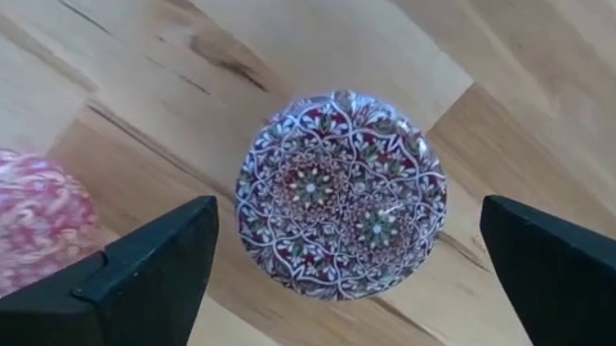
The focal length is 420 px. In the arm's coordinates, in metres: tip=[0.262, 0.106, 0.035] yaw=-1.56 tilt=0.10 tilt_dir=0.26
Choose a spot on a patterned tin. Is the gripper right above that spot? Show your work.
Patterned tin: pixel (339, 193)
Where the gripper would land: (357, 198)
Offset right in the image: about -0.005 m
Offset up in the image: about 0.002 m
Image right, in the arm's axes = (cos(yaw), sin(yaw)) = (cos(-1.56), sin(-1.56)) = (0.011, -1.000)
Image up, in the arm's axes = (-sin(yaw), cos(yaw)) = (1.000, 0.011)
Move = offset right * image right + offset up * image up = -0.005 * (0.011, -1.000) + 0.002 * (1.000, 0.011) = (0.002, 0.005) m
Goal = tip + move = (0.262, 0.106) + (0.002, 0.005) = (0.264, 0.111) m
Distance to move = sqrt(0.002^2 + 0.005^2) = 0.005 m
Lined up (within 0.02 m)? 0.005 < 0.02, so yes
